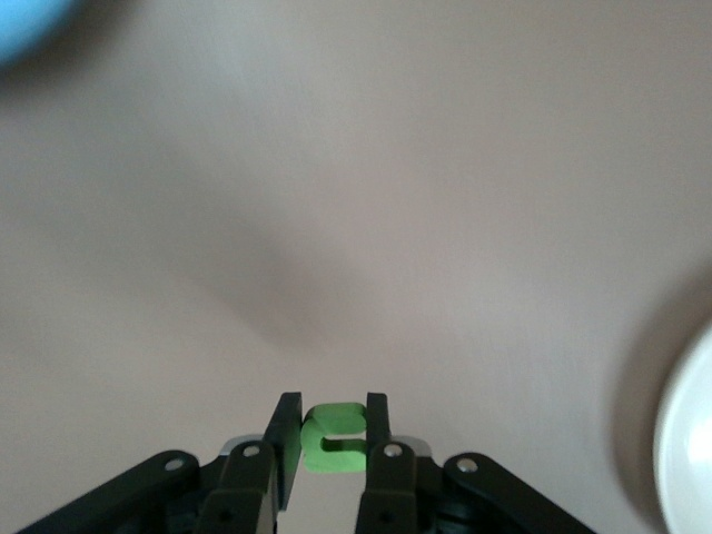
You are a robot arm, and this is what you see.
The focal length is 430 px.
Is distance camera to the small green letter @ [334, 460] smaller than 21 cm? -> yes
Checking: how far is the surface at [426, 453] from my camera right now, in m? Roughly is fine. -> 0.19 m from the camera.
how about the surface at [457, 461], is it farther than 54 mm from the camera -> yes
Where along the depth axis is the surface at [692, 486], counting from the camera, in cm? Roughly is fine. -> About 23 cm from the camera.
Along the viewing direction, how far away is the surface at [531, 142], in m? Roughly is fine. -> It's about 0.22 m away.
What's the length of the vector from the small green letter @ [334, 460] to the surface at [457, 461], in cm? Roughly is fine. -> My estimate is 5 cm.
